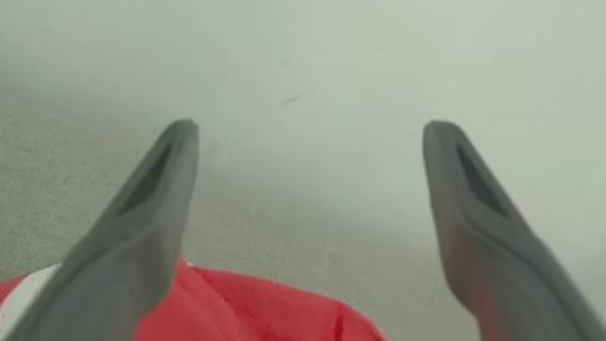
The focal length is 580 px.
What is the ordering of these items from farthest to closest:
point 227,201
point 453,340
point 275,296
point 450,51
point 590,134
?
point 590,134 > point 450,51 > point 453,340 > point 227,201 > point 275,296

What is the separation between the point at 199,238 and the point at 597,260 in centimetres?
69.0

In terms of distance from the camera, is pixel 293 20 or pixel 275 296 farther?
pixel 293 20

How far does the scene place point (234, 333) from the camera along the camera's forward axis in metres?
0.273

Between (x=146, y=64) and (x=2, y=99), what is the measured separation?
0.562 feet

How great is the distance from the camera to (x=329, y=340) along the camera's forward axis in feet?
1.001

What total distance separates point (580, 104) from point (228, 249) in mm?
443

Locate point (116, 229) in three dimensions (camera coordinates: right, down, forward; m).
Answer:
(-0.026, 0.008, 0.082)

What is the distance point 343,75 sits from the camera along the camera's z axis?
1.736 ft

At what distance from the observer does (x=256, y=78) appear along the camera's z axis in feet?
1.689

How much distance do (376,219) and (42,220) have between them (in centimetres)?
45.8

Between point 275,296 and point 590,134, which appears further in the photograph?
point 590,134

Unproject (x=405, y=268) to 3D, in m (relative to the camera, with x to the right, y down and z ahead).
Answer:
(0.084, 0.078, 0.483)

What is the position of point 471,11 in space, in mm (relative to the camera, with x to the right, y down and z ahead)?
(153, -143, 502)

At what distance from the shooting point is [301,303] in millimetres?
308

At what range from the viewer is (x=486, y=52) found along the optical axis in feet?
1.765

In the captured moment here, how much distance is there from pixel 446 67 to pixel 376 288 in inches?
9.03

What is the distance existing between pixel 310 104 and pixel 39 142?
281 mm

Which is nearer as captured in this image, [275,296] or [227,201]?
[275,296]

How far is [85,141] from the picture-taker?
345 mm

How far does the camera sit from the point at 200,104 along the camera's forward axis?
526 millimetres

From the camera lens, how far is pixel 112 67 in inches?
18.97

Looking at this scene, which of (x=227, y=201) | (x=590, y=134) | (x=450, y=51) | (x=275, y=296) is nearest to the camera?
(x=275, y=296)
